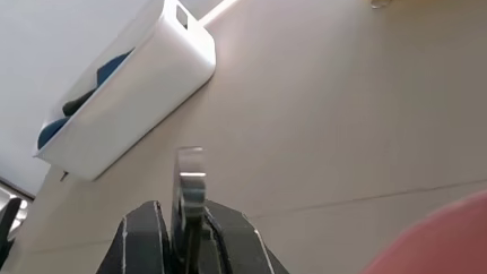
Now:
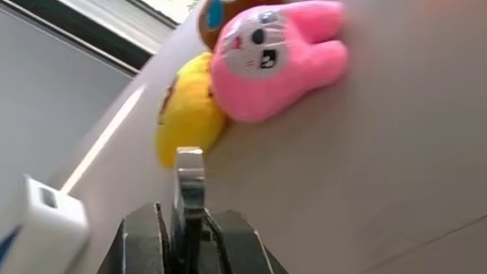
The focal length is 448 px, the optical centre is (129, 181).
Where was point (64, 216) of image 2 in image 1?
[193, 47]
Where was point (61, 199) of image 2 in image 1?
[195, 26]
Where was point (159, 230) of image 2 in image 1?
on the gripper
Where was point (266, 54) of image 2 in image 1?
out of view
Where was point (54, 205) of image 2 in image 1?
[187, 28]
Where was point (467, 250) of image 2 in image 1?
out of view
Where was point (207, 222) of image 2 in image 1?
on the gripper
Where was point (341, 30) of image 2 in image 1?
out of view
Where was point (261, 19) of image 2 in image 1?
out of view
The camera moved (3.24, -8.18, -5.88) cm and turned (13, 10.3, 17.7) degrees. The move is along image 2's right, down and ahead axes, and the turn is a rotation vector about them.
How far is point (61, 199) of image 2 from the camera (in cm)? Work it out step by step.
Match in image 1: (195, 26)
Lens distortion: small
With the camera's turn undone = (195, 26) rotated by (-13, -10.3, -17.7) degrees = (81, 132)
Disparity in y = 132 - 199 = -67 px
Pixels from centre = 132 - 181 = -49 px
Depth = (focal length × move down - pixels from centre × move ahead) / disparity = (448 × (-8.18) - (-49) × (-5.88)) / (-67) = (-3664.64 - 288.12) / (-67) = -3952.76 / (-67) = 59.0 cm
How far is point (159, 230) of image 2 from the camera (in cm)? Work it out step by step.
Match in image 1: it moves with the camera, so can't triangulate
Depth by eye ≈ 8.1 cm
